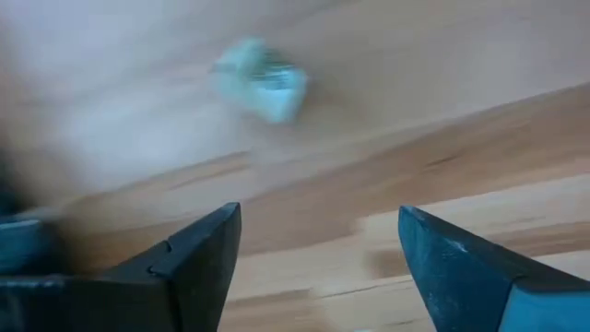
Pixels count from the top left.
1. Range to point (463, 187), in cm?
15.8 centimeters.
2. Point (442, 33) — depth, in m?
0.137 meters.
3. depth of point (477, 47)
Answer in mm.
136 millimeters.
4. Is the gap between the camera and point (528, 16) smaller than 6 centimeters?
No.
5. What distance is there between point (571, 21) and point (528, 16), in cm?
1.7 centimeters.
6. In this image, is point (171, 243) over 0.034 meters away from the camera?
Yes.
